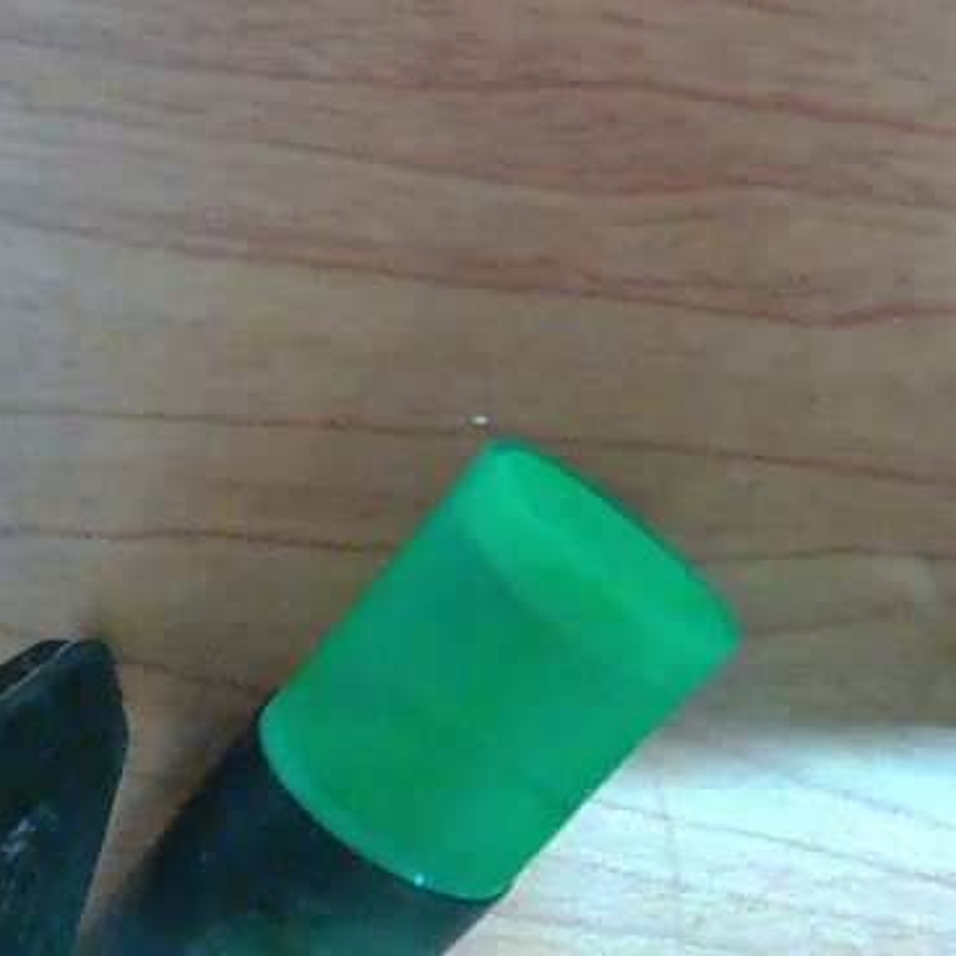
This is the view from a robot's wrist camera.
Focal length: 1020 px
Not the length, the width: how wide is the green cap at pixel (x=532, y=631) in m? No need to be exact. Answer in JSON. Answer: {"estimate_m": 0.03}
